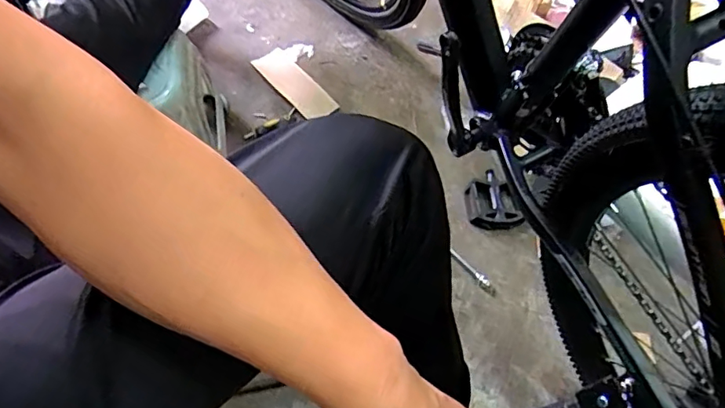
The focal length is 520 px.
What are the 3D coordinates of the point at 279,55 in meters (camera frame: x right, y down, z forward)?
(-0.167, -0.300, 1.053)

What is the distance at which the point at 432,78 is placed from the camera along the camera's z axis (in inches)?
41.46

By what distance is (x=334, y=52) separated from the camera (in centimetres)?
109.8

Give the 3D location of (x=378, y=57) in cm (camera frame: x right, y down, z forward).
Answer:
(3.4, -30.6, 108.9)

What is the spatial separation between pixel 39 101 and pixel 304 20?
961mm

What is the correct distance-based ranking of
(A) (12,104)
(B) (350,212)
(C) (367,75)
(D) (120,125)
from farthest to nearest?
(C) (367,75)
(B) (350,212)
(D) (120,125)
(A) (12,104)

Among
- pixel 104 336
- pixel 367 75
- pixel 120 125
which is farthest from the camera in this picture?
pixel 367 75

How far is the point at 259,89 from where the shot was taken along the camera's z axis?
1.023 meters

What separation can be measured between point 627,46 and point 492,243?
0.553 meters

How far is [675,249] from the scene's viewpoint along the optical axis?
20.69 inches

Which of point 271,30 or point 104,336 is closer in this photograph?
point 104,336

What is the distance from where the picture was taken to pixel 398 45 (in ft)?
3.773

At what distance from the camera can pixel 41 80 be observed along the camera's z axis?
0.778ft

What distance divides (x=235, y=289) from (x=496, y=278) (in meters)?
0.642

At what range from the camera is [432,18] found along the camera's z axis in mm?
1057

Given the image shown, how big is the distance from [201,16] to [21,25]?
92.5cm

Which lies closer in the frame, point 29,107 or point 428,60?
point 29,107

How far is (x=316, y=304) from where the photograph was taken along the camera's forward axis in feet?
0.902

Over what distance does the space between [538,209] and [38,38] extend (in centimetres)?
44.8

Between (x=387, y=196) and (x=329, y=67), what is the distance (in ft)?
2.631

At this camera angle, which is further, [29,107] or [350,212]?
[350,212]

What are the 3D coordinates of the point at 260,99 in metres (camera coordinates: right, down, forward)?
(-0.197, -0.203, 1.009)

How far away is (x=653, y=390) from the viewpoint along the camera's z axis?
0.441m
